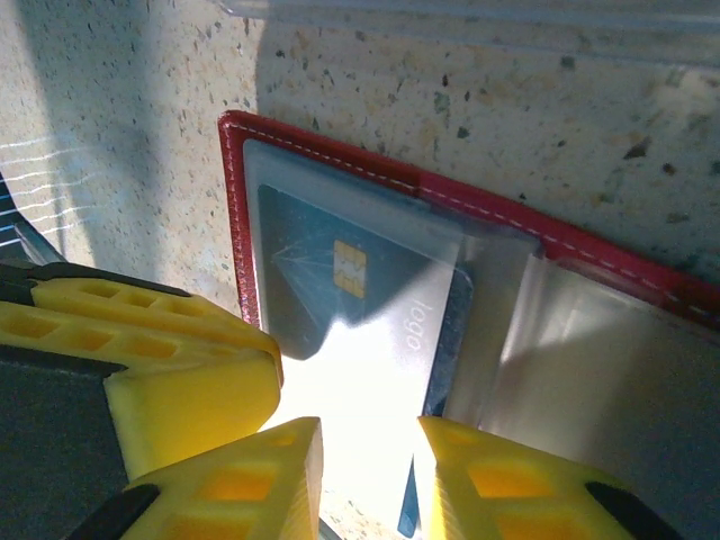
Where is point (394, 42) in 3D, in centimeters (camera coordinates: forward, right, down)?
(7.5, 0.6, -4.0)

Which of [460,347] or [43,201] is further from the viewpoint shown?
[43,201]

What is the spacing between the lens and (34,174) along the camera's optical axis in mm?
329

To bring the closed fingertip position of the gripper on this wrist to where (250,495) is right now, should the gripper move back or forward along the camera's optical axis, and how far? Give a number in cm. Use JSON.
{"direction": "back", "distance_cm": 2.1}

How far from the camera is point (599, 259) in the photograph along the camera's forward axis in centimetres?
6.2

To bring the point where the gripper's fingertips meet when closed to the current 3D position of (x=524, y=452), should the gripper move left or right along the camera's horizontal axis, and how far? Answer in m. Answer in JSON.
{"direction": "right", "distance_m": 0.025}

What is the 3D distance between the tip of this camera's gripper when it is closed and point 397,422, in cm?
0.9

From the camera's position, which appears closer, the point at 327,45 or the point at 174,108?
the point at 327,45

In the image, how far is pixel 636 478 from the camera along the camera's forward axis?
69 mm

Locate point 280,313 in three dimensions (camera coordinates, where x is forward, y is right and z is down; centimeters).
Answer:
(11.3, -2.1, 1.0)

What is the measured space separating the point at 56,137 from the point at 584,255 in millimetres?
285

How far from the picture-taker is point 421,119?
0.255 ft

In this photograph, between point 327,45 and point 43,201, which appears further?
point 43,201

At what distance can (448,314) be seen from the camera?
0.076 metres

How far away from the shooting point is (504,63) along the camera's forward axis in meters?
0.064

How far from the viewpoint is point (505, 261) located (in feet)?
0.221

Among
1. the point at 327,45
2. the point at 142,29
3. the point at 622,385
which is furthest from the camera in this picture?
the point at 142,29

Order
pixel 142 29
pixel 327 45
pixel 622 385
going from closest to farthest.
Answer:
pixel 622 385 → pixel 327 45 → pixel 142 29

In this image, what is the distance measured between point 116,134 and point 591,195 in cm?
18.5

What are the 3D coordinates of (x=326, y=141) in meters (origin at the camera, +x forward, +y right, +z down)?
(0.093, -0.007, -0.028)

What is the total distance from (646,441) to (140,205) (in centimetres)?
19.8

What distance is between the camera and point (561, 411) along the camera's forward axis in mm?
73

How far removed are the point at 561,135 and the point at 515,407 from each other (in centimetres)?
4.7

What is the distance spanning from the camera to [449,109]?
73 mm

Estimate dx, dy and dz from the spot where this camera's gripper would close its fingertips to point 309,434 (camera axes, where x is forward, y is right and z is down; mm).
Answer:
(-14, -11, -6)

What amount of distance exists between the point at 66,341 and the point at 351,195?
64mm

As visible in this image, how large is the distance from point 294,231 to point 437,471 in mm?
56
